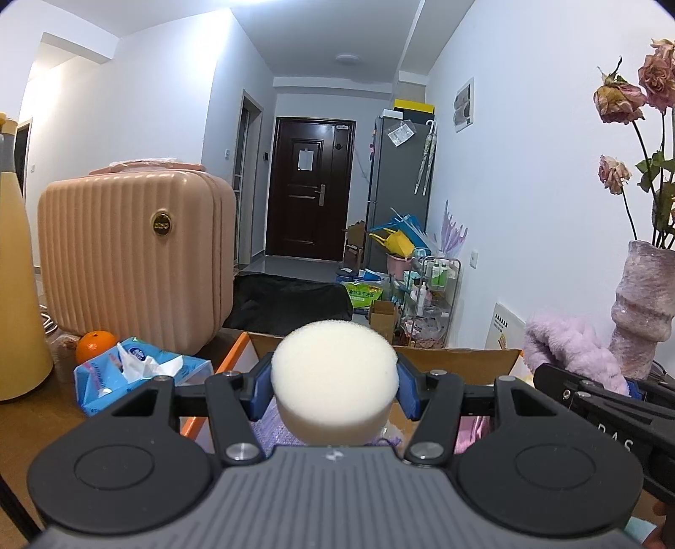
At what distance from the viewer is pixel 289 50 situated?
2957mm

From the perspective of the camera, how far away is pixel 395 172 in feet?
8.94

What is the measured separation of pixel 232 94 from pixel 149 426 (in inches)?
130.37

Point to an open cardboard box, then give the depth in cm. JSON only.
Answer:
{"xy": [464, 359], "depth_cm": 33.0}

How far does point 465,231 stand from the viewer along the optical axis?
1835 mm

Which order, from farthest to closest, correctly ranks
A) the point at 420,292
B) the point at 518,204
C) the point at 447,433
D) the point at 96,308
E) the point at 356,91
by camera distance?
the point at 356,91 → the point at 420,292 → the point at 518,204 → the point at 96,308 → the point at 447,433

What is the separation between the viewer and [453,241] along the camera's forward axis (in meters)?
2.05

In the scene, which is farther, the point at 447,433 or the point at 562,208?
the point at 562,208

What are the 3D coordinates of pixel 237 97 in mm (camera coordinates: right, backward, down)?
(-1016, -2734, -1897)

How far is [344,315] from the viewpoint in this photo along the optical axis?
1.11 metres

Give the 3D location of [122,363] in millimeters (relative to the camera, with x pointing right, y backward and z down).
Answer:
(-200, -240, 76)

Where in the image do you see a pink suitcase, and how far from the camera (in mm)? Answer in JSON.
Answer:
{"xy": [135, 254], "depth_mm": 314}

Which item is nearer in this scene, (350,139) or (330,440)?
(330,440)

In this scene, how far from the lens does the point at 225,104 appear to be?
2513 mm

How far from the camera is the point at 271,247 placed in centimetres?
474.3

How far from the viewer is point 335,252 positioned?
4728mm

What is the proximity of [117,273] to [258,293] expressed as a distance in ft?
2.91

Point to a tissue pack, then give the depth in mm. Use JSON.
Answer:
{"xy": [135, 372], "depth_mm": 234}

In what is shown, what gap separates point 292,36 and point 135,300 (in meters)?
3.48

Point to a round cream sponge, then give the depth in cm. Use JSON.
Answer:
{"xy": [336, 380], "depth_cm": 11.7}

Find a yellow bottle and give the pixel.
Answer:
[17, 275]

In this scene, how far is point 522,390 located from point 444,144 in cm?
267.7

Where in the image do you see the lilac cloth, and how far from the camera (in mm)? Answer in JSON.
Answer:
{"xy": [570, 351], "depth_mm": 134}
